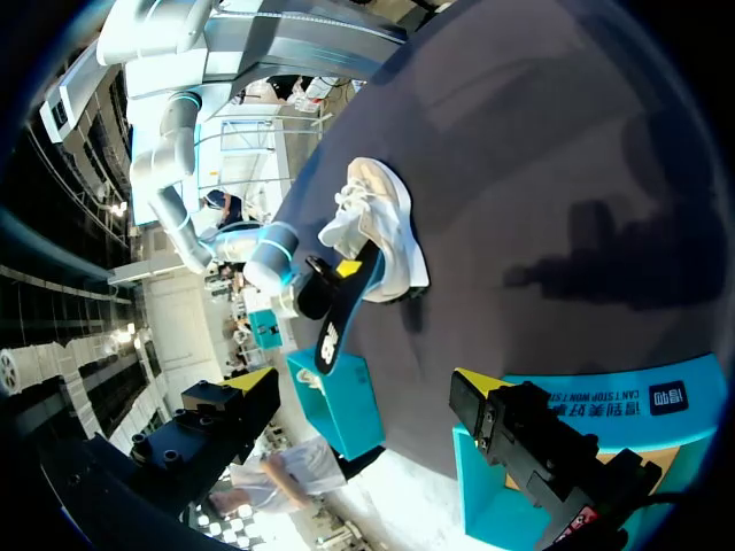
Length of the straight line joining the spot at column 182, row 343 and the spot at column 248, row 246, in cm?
approximately 728.4 cm

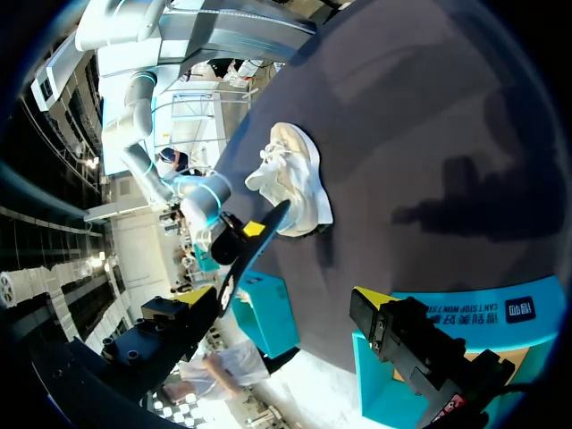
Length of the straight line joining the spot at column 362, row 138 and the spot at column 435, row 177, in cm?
approximately 15.6 cm

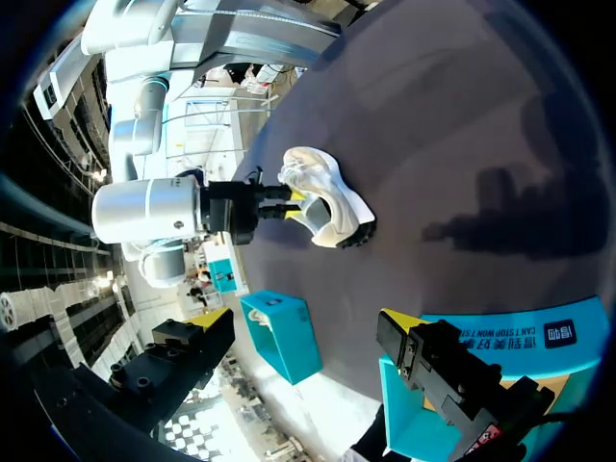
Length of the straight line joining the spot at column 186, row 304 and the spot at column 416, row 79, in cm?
approximately 783.5 cm

